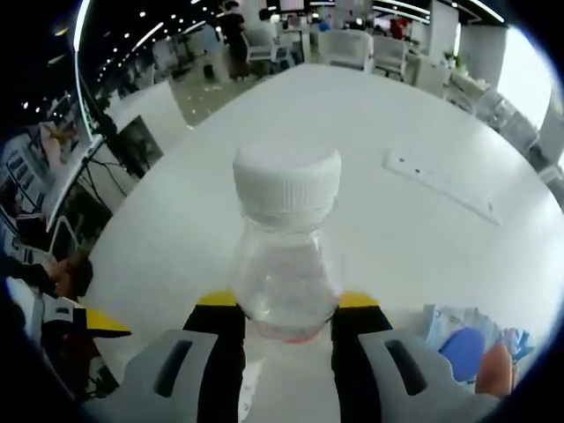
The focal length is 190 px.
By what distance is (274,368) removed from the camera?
14.0cm

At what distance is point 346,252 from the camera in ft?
0.680

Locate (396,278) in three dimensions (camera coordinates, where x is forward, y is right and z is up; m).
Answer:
(0.179, 0.128, -0.083)

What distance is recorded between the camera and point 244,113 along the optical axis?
0.427m

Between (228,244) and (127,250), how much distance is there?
207mm

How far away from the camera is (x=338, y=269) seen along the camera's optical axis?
197 mm

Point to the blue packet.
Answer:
(463, 339)

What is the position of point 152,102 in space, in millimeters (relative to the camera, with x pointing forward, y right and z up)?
(1150, -1181, 934)

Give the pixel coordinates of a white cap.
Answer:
[286, 181]

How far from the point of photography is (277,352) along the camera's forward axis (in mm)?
151

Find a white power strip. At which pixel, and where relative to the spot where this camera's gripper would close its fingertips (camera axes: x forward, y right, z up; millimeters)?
(441, 185), offset (116, 260, 94)

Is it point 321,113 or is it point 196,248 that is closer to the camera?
point 196,248

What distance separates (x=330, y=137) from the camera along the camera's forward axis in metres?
0.329

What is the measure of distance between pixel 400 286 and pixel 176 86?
4.860 m

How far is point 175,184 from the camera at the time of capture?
306mm

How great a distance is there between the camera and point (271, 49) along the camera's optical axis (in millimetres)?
1804

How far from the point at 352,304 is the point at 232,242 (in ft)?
0.598

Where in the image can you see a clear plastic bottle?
(286, 264)

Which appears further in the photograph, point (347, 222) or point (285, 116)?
point (285, 116)

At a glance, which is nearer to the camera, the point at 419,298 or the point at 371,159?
the point at 419,298

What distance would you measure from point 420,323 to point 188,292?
0.933 feet
